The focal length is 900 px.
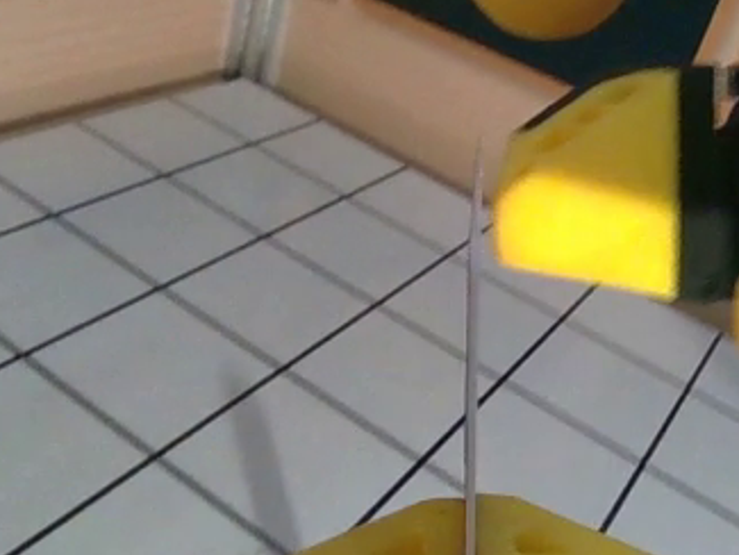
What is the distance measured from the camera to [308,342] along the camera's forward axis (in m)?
0.57

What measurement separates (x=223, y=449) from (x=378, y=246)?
241 mm

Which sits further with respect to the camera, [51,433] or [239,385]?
[239,385]

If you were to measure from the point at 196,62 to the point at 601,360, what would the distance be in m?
0.49

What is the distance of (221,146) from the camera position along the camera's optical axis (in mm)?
748

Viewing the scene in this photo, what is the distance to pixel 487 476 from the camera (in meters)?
0.50

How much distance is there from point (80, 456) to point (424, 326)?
0.785ft

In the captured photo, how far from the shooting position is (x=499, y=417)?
546mm

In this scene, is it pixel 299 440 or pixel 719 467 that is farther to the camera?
pixel 719 467

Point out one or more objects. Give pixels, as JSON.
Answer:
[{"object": "card", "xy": [469, 351]}]

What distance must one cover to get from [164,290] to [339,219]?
0.545 ft

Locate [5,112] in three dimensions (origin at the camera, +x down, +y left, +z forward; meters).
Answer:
(-0.129, 0.282, 0.716)

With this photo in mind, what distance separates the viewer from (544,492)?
1.655 feet

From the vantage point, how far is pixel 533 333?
0.63 m

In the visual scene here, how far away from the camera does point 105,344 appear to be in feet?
1.72

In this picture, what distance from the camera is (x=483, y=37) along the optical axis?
2.554 feet

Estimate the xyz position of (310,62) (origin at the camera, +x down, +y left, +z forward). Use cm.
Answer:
(-21.3, 5.8, 88.7)

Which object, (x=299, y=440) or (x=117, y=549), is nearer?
(x=117, y=549)
